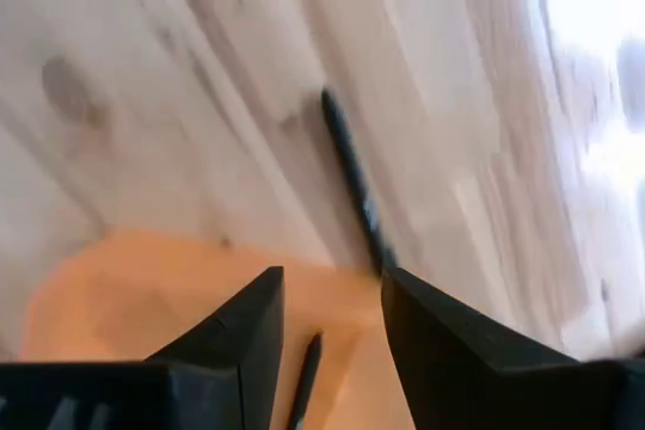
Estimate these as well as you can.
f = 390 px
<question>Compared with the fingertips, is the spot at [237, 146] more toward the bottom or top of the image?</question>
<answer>top</answer>
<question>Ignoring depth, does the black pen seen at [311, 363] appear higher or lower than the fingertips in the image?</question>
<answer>lower</answer>
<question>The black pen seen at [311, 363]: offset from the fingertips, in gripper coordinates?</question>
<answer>left: 0.1 inches, down: 4.8 inches and forward: 4.2 inches</answer>
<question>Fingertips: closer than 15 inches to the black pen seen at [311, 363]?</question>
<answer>yes</answer>
